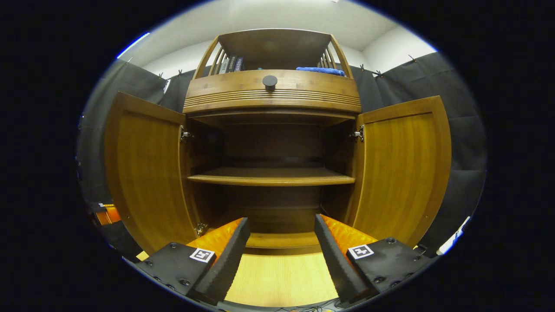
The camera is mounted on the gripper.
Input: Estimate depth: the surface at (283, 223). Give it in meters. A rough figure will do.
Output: 0.67
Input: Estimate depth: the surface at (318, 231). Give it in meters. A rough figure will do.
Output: 0.12
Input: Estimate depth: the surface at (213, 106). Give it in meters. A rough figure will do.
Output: 0.35
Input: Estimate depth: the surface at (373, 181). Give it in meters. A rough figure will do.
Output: 0.33
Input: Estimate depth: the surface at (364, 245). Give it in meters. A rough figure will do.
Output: 0.06
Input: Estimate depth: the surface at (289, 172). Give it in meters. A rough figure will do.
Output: 0.57
